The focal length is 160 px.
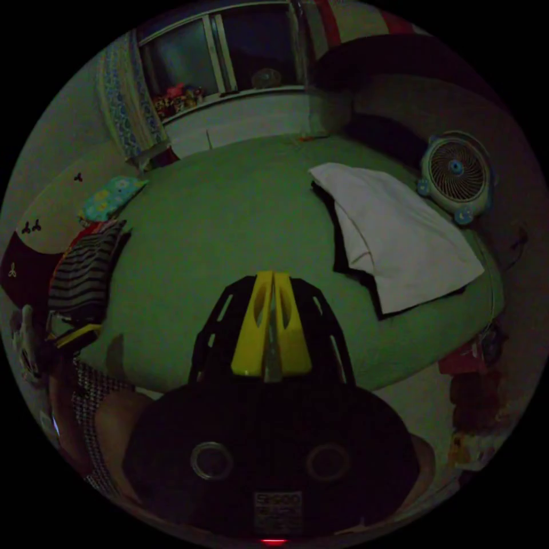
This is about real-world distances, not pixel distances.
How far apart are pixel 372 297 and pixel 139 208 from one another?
44.93 inches

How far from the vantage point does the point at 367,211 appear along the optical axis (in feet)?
0.902

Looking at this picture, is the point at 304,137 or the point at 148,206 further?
the point at 304,137

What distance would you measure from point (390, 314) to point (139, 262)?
682mm

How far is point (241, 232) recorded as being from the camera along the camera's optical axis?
15.35 inches

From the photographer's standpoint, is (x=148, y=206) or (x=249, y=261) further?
(x=148, y=206)

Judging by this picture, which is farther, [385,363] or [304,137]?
[304,137]

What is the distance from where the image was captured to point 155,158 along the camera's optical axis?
1.126m

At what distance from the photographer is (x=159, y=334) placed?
27.8cm

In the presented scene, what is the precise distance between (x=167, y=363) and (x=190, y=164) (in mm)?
1330

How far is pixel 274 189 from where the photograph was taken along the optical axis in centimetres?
49.1

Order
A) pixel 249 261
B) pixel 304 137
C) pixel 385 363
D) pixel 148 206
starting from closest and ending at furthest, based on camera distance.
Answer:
pixel 385 363 → pixel 249 261 → pixel 148 206 → pixel 304 137

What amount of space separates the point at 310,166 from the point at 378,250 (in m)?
0.563

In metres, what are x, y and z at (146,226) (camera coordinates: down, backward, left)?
(-0.213, -0.514, 0.534)

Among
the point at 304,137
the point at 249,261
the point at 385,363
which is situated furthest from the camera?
the point at 304,137

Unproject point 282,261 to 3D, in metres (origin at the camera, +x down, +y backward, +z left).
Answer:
(-0.036, -0.326, -0.012)

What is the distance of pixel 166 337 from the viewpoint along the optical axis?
0.893ft

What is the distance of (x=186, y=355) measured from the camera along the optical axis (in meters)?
0.254

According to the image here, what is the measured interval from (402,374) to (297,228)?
0.383 metres

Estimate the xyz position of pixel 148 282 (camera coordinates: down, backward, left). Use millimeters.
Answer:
(11, -356, 349)

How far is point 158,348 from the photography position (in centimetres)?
26.2

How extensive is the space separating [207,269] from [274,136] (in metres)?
1.427

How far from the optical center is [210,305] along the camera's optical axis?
11.76 inches
